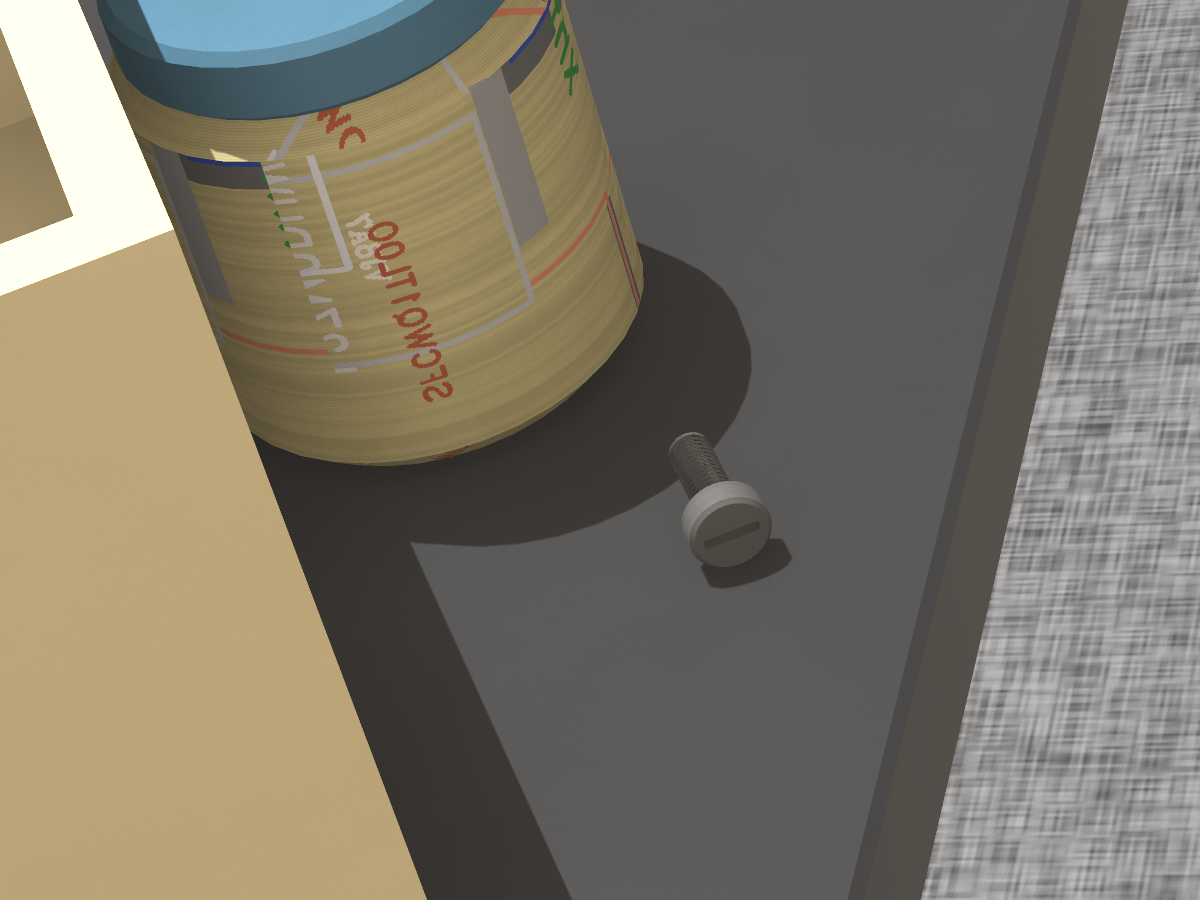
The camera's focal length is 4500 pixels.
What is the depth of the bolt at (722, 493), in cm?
79.4
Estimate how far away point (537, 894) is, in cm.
74.2
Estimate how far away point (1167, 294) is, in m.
1.878
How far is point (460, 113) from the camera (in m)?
0.791
